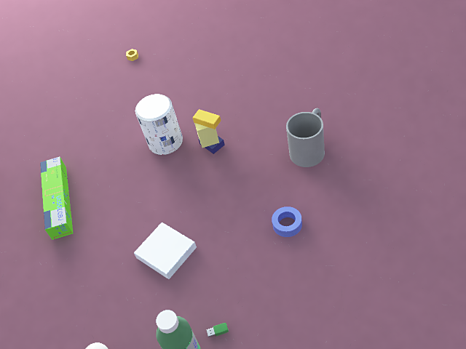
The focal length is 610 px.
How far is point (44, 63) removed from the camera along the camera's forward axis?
4.974 feet

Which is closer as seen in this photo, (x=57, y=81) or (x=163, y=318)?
(x=163, y=318)

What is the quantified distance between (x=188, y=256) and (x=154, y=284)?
0.259 ft

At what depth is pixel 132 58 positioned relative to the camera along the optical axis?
1464 mm

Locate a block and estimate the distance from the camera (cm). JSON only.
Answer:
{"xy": [207, 119], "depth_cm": 119.3}

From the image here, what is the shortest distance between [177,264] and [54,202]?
0.285 metres

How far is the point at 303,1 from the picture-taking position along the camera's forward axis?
1516 mm

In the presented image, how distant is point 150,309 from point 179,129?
38.5cm

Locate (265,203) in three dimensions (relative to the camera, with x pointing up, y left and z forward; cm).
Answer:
(-5.4, -6.1, 115.4)

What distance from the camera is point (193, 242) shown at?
1099 millimetres

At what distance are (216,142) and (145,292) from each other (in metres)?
0.340

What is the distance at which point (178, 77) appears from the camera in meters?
1.410

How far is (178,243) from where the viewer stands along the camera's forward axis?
3.616 ft

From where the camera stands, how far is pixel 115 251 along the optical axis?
113.7cm

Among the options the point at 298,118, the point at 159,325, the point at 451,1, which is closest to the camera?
the point at 159,325

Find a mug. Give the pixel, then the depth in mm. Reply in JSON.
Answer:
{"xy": [306, 147], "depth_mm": 1146}

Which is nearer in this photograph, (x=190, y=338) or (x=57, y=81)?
(x=190, y=338)

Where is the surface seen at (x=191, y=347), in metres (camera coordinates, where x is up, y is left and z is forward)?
(-0.261, 0.063, 0.922)

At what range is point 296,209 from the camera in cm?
111.1
